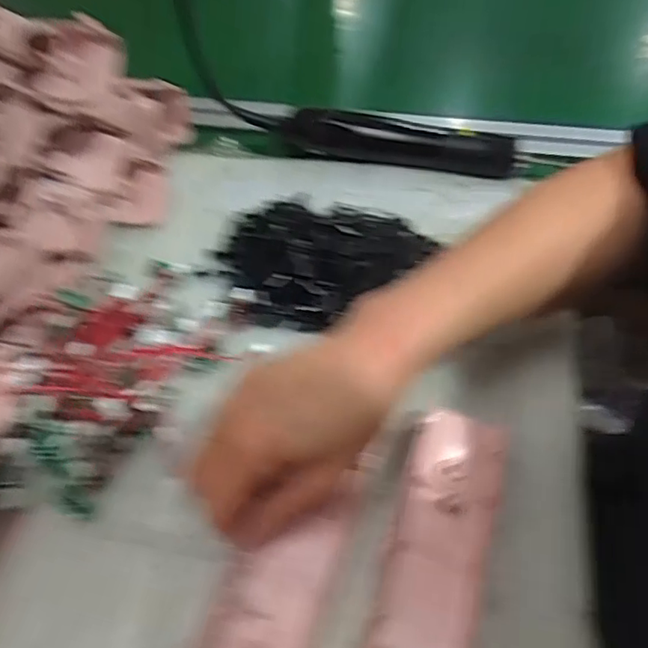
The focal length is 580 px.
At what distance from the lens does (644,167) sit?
0.994 ft

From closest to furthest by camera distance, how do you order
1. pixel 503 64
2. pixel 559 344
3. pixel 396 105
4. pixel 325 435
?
pixel 325 435 → pixel 559 344 → pixel 503 64 → pixel 396 105

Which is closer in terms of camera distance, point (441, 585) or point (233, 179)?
point (441, 585)

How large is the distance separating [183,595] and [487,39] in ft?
4.30

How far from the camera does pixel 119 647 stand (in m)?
0.30

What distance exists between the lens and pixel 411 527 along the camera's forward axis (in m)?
0.32

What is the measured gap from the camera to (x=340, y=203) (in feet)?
1.53

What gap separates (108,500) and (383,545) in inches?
6.40

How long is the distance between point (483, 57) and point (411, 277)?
123.8 cm

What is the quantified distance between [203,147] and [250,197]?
0.09m

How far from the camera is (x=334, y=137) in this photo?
1.606 ft

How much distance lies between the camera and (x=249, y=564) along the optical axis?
309 millimetres

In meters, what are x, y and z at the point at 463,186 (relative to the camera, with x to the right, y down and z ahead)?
(0.115, -0.113, 0.474)

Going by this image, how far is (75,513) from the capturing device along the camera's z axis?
33.2 centimetres

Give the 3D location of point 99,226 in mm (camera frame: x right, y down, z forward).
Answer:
(-180, -78, 461)

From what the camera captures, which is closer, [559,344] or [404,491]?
[404,491]

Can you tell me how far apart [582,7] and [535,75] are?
213mm

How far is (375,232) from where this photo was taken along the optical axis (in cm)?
43.4

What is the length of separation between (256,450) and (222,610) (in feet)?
0.33

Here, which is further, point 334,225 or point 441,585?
point 334,225

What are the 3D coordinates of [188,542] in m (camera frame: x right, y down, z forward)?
(-0.077, 0.125, 0.330)

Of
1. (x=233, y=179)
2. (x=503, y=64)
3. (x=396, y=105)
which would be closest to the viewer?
(x=233, y=179)

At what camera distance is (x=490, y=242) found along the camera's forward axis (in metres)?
0.33
